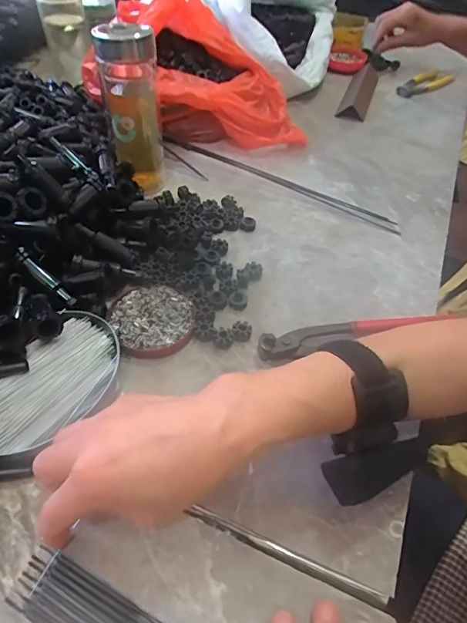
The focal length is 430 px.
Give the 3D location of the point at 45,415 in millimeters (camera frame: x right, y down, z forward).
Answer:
(-141, 78, 322)

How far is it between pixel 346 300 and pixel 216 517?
257 millimetres

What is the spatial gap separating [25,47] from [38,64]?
33 millimetres

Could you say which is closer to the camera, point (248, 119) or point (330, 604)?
point (330, 604)

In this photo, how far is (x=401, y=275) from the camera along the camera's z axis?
1.597ft

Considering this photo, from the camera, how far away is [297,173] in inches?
23.98

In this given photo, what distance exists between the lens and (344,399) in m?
0.264

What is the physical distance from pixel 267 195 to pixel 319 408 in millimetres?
378

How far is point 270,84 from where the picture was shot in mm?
687

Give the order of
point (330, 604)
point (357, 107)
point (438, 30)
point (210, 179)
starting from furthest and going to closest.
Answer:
1. point (438, 30)
2. point (357, 107)
3. point (210, 179)
4. point (330, 604)

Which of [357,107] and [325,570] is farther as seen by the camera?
[357,107]

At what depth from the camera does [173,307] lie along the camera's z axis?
414 millimetres

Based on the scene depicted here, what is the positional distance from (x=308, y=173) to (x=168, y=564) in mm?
513

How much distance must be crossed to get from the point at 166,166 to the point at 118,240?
7.40 inches

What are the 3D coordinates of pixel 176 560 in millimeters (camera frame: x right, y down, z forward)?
(-38, 163, 281)

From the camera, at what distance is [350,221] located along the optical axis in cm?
53.8

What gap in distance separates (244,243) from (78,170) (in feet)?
0.638

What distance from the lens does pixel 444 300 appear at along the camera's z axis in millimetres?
642

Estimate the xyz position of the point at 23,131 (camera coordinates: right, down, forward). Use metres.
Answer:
(-0.217, -0.186, 0.443)

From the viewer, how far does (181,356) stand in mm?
390

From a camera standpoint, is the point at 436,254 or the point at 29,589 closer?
the point at 29,589

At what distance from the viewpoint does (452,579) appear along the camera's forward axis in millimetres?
396

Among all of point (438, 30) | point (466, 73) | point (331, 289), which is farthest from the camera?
point (466, 73)
